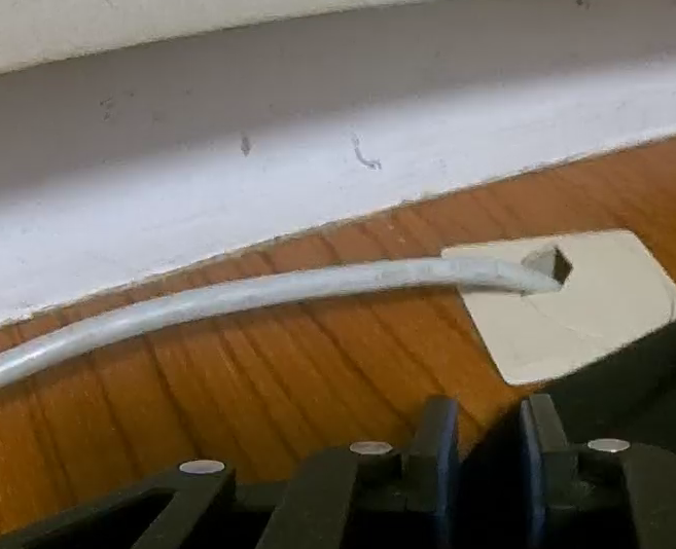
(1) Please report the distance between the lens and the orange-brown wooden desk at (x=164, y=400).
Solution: Estimated at 18.1 centimeters.
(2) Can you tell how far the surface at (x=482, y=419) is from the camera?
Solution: About 18.1 centimeters from the camera.
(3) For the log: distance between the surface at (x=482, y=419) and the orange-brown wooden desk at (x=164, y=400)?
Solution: roughly 7.6 centimeters
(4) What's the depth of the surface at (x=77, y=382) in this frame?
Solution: I'd say 18.3 centimeters.
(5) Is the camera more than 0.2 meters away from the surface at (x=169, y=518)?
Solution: no
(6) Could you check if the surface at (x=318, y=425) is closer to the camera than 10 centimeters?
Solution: no
